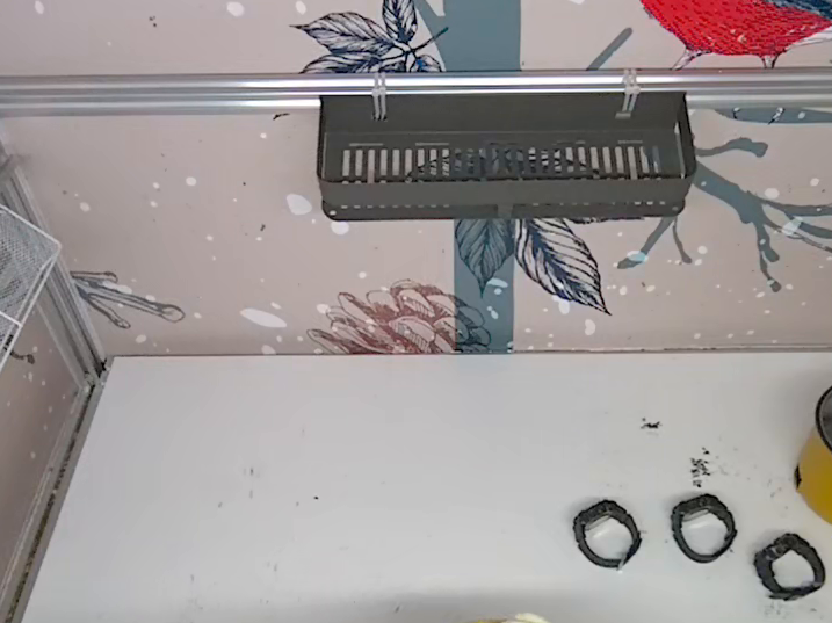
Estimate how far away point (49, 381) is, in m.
1.186
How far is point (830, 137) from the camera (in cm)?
102.1
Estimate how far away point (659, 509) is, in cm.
105.8
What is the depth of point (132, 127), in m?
1.001
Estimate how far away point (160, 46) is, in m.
0.924
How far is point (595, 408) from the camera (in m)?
1.186
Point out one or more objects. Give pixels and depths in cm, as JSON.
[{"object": "black hanging wire basket", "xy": [482, 154], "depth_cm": 107.9}]
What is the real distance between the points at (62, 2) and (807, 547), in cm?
103.0
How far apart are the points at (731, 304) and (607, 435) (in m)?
0.277
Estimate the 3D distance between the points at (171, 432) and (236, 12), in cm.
54.0
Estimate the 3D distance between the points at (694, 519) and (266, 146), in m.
0.689
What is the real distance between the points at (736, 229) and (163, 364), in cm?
83.7
